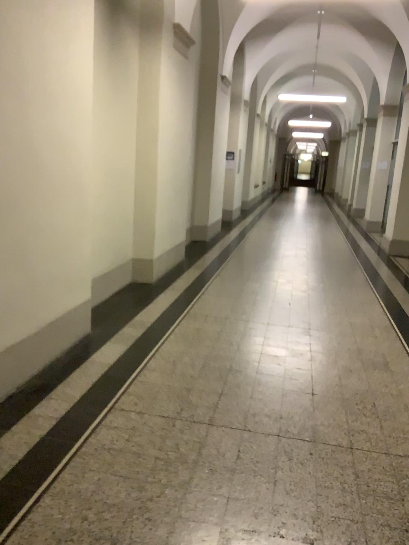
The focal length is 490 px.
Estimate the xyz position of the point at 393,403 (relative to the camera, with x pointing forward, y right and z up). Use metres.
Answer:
(3.30, 1.26, -0.87)

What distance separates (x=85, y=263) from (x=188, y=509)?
240 centimetres

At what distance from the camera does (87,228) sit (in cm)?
423

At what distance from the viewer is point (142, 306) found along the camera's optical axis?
4990mm

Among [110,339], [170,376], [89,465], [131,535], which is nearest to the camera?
[131,535]

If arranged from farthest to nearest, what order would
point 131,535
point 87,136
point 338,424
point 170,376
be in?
point 87,136 → point 170,376 → point 338,424 → point 131,535

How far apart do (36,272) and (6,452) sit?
1.18 metres

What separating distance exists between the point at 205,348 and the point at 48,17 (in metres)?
2.64

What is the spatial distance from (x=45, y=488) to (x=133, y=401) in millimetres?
928

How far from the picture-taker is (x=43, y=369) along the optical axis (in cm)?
345

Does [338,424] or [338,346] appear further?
[338,346]

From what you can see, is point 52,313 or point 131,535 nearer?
point 131,535

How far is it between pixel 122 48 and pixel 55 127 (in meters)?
1.92

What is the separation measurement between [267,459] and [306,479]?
0.23 metres

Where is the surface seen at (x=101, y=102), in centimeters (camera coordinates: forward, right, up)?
(459, -97, 160)

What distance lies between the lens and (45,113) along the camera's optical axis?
315 centimetres

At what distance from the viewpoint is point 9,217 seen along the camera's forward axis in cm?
286

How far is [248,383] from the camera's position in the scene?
3494 mm

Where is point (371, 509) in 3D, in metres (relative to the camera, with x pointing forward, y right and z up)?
(2.28, 0.76, -1.09)

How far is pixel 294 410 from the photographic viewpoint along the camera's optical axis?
10.3ft

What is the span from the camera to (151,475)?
7.90 ft

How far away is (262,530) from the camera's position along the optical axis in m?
2.10

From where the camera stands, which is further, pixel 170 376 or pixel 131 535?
pixel 170 376
